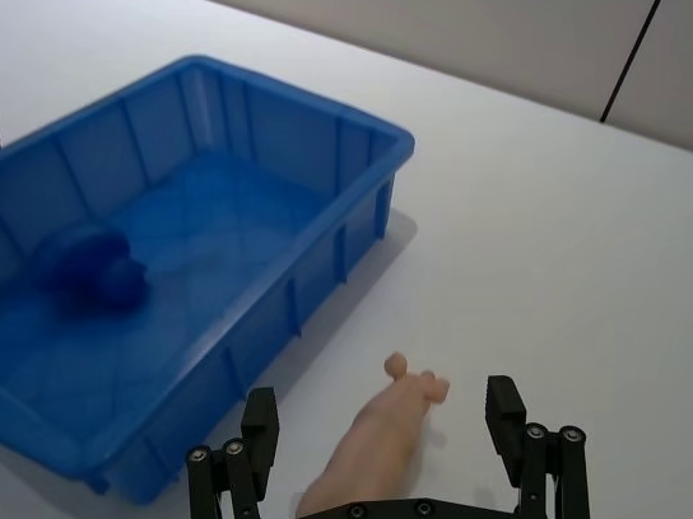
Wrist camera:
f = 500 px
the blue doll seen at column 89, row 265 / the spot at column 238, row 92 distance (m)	0.153
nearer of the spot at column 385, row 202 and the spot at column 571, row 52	spot at column 385, row 202
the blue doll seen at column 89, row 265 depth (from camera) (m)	0.264
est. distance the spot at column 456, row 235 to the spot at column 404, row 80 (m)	0.213
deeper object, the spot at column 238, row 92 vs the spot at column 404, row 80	spot at column 404, row 80
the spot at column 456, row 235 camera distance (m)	0.345
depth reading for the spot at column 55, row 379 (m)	0.256
